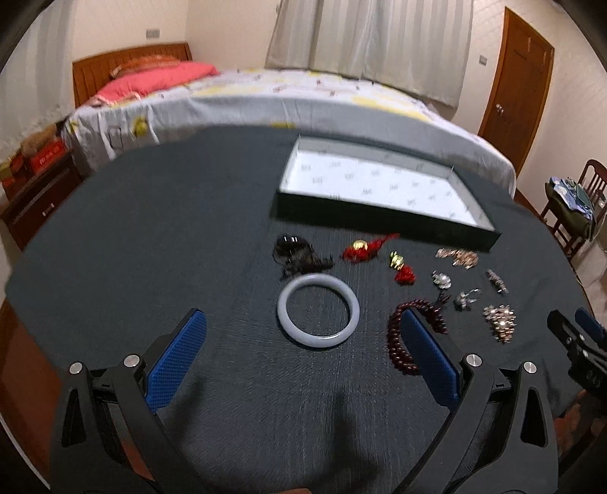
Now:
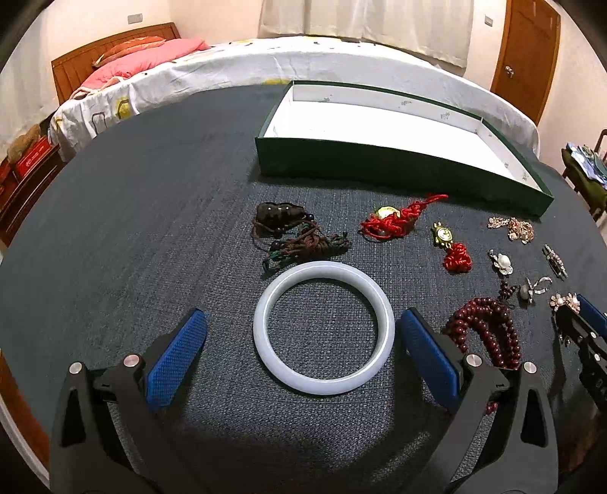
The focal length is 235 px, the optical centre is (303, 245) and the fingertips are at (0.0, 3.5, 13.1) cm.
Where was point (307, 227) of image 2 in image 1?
[309, 251]
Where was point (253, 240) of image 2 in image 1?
[274, 258]
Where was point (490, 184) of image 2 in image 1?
[443, 226]
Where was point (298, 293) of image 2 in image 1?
[302, 292]
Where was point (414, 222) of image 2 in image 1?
[377, 251]
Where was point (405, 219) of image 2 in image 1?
[370, 249]
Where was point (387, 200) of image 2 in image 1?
[360, 235]
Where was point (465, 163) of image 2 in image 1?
[423, 213]
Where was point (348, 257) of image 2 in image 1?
[332, 271]
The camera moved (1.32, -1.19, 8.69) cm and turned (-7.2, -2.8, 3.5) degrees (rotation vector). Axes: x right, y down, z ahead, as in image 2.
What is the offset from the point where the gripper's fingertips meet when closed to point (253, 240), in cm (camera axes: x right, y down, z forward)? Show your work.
In image 1: (274, 258)
Lens distortion: small
Without the rotation = (274, 258) rotated by (7.2, 2.8, -3.5) degrees = (286, 230)
Parallax in x = 286 − 253 = 33 px
Pixels from centre = 286 − 303 = -17 px
Depth = (focal length × move right − pixels from centre × move ahead) ÷ parallax = (235 × 1.32 − (-17) × 8.69) ÷ 33 = (310.2 − (-147.73)) ÷ 33 = 457.93 ÷ 33 = 13.9 cm
Right of the camera = (x − centre x) × depth ÷ focal length = (253 − 303) × 13.9 ÷ 235 = -3.0 cm
Down from the camera = (y − centre y) × depth ÷ focal length = (240 − 245) × 13.9 ÷ 235 = -0.3 cm
From the fingertips = (right, down, depth) − fingertips = (-3.0, -0.3, 13.9) − (0.0, 3.5, 13.1) = (-3.0, -3.8, 0.8) cm
Would closing now pinch that exact spot? no
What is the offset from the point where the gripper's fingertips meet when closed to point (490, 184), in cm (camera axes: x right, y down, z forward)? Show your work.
In image 1: (443, 226)
Lens distortion: too large to triangulate
Depth by eye ≈ 15.4 cm
Right of the camera ≈ 16.7 cm
Down from the camera ≈ -5.4 cm
From the fingertips = (right, down, depth) − fingertips = (16.7, -5.4, 15.4) − (0.0, 3.5, 13.1) = (16.7, -8.9, 2.3) cm
Would closing now pinch that exact spot? no
